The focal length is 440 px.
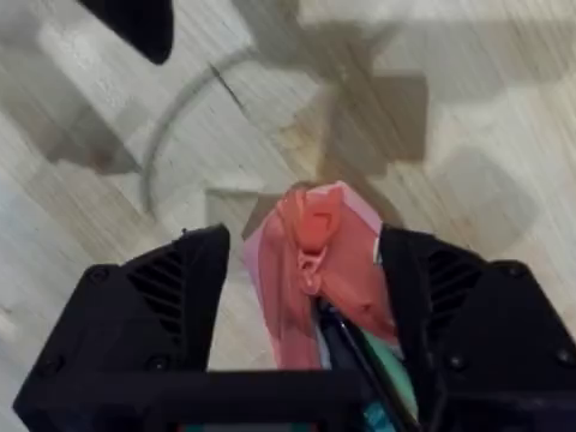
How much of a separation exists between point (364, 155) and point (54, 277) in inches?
8.31

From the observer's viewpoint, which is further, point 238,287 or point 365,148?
point 238,287

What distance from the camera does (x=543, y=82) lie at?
9.16 inches

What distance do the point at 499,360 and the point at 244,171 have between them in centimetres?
17.5

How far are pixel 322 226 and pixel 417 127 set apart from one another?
0.283 feet

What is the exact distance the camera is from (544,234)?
0.263 meters

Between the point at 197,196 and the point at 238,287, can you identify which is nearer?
the point at 197,196

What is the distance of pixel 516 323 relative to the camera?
0.421 ft

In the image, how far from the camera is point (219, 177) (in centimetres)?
26.0

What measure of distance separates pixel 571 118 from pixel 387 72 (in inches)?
4.21

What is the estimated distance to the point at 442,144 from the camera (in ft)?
0.809

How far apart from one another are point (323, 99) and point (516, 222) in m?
0.138

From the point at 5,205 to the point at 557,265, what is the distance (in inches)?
13.47

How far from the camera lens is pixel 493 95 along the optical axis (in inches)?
9.30

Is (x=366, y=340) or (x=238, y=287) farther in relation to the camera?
(x=238, y=287)

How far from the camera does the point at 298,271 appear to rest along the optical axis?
7.87 inches

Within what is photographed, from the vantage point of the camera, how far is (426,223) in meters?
0.263

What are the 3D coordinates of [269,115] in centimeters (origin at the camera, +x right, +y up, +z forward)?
(-1.0, 5.6, 24.6)

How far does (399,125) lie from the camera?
0.802 ft

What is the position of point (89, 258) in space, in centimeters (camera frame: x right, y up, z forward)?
(-12.5, -2.7, 28.2)

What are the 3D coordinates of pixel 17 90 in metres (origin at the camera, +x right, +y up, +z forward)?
(-0.150, 0.070, 0.248)
